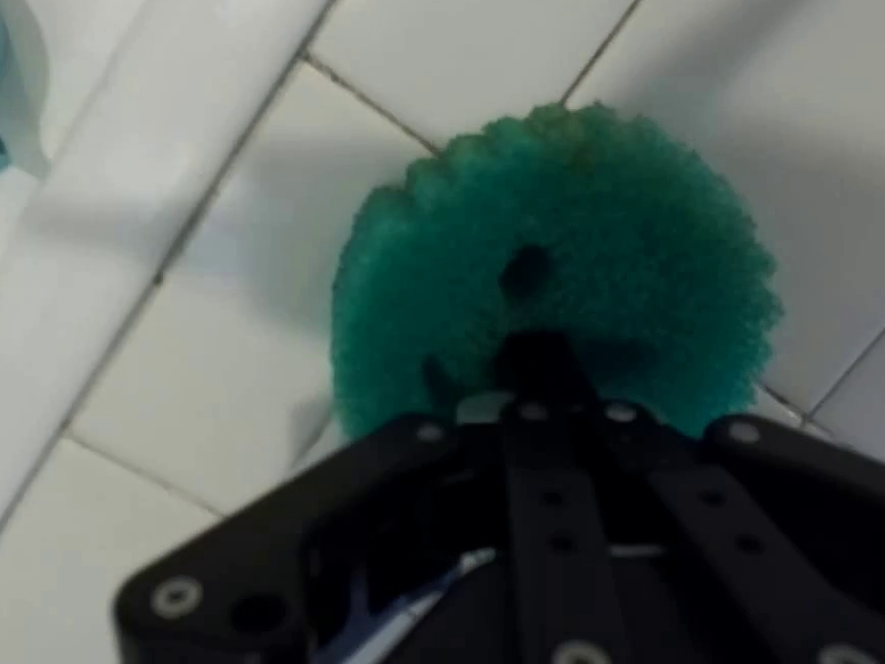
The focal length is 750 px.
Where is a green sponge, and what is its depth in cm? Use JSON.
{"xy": [569, 228], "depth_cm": 14.8}
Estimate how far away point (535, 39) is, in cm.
17.2
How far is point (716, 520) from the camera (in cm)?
9.3
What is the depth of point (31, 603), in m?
0.202
